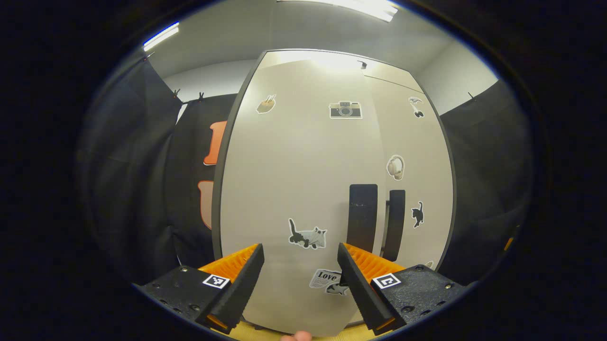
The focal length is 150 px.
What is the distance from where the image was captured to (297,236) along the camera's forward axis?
0.691 feet

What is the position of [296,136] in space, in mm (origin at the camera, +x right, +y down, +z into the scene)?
(-10, -70, 252)

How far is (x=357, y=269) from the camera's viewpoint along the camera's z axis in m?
0.089

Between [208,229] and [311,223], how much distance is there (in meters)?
0.765

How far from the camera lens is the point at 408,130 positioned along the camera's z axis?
272 millimetres

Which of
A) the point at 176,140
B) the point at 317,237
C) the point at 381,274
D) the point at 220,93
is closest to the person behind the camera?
the point at 381,274

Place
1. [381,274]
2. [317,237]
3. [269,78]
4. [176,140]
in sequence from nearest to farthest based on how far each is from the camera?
[381,274] → [317,237] → [269,78] → [176,140]

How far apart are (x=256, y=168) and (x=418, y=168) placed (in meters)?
0.321

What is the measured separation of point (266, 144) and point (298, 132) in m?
0.060

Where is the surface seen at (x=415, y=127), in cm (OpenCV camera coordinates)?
(27.1, -12.1, 27.4)

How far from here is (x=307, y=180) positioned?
231 mm

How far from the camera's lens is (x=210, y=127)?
0.775m

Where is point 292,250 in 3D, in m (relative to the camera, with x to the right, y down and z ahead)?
(-0.014, 0.137, 0.205)

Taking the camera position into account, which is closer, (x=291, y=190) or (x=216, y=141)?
(x=291, y=190)

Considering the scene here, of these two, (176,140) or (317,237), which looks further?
(176,140)

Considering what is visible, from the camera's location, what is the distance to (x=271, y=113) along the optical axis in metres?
0.268

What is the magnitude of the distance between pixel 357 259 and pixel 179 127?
1153 millimetres

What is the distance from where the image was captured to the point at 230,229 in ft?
0.717

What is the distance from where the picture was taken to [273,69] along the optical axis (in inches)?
12.26

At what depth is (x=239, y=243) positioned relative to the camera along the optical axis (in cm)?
21.2

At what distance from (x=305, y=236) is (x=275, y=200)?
0.078 metres

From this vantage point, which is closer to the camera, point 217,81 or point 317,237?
point 317,237

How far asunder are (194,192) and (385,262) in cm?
91.0
